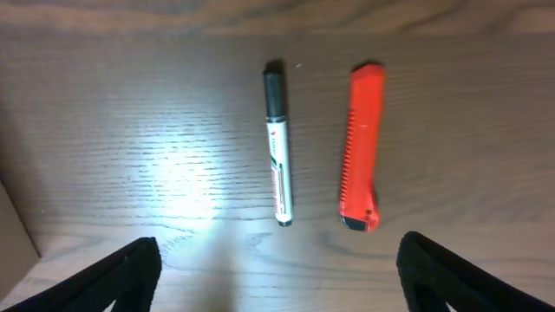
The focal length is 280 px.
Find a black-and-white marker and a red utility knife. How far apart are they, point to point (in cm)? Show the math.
Black-and-white marker: pixel (277, 148), depth ≈ 22.4 cm
Red utility knife: pixel (362, 148), depth ≈ 23.0 cm
Gap in the image plane ≈ 6.9 cm
Depth gap = 23.0 - 22.4 = 0.6 cm
Total distance = √(gap in the image plane² + depth gap²) = √(6.9² + 0.6²) = 6.9 cm
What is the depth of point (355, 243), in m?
0.288
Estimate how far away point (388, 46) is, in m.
0.210
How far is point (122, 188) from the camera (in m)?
0.250
